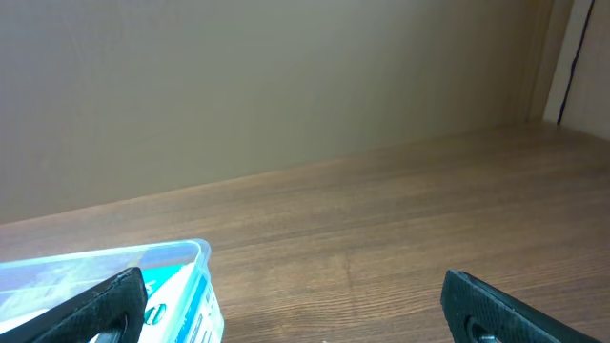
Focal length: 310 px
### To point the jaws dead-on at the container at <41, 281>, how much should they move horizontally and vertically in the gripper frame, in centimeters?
Move the gripper 24.5 centimeters left and 14.3 centimeters down.

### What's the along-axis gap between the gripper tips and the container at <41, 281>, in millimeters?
Approx. 144 millimeters.

